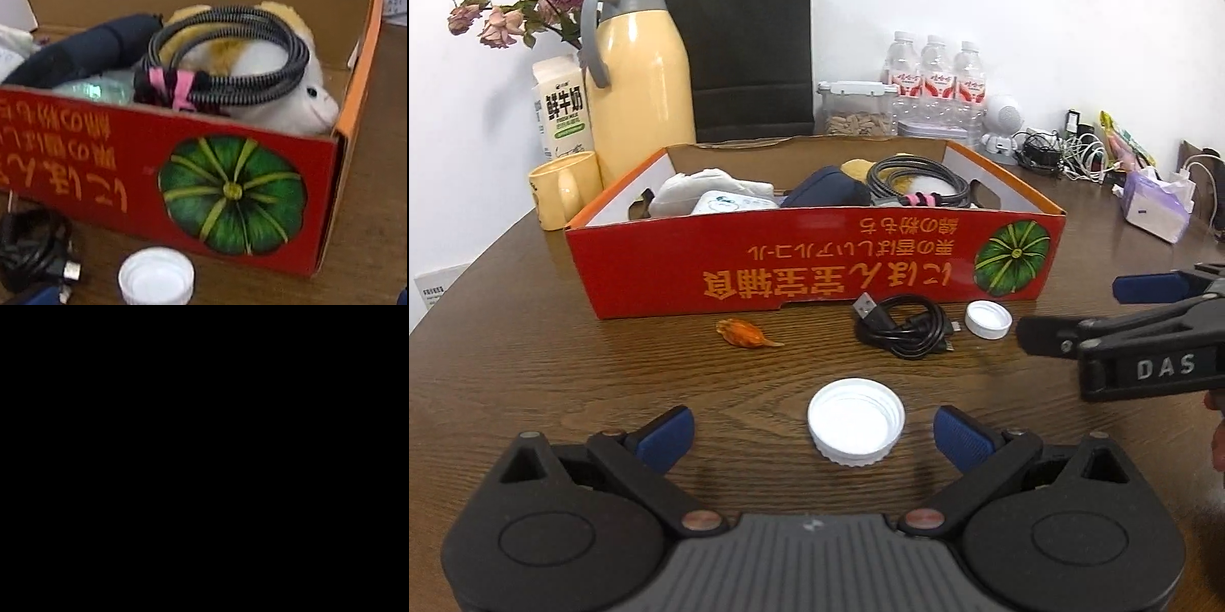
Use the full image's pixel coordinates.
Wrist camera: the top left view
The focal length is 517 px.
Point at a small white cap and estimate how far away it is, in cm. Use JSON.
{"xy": [157, 282], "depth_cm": 20.0}
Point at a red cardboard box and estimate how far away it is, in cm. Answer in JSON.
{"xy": [63, 143], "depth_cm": 21.1}
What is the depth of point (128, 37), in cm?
29.2
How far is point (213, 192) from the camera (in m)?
0.200
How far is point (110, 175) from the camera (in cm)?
21.3
